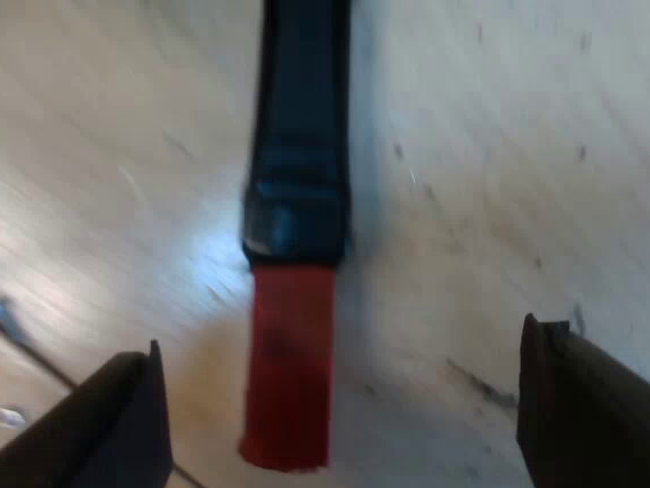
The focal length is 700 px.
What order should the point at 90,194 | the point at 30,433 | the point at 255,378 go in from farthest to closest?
the point at 90,194, the point at 255,378, the point at 30,433

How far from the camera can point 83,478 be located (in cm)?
7.7

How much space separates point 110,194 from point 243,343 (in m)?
0.051

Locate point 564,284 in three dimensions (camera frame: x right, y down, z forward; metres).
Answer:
(0.064, 0.011, 0.188)

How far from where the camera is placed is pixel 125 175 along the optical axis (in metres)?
0.177

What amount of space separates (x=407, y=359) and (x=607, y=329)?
0.055 metres

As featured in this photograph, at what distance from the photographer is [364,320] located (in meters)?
0.183

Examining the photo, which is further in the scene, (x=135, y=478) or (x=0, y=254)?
(x=0, y=254)

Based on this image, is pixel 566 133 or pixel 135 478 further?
pixel 566 133

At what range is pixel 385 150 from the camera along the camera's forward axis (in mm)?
183

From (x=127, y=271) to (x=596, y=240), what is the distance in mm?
124

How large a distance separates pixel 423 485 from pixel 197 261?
0.272 feet

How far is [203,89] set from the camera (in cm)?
17.8

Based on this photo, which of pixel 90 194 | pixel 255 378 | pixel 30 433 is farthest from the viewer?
pixel 90 194

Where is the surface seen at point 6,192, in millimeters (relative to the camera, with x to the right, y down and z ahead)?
(-79, -13, 175)

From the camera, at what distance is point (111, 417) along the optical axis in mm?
87

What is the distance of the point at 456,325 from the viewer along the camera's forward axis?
185 millimetres

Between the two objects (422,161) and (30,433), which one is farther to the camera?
(422,161)

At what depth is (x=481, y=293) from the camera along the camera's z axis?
186mm

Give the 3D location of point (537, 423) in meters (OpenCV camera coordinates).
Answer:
(0.033, 0.028, 0.110)

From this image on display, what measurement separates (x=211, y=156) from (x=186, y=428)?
0.228 ft

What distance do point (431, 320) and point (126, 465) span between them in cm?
10.8

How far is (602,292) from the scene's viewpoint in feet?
0.619
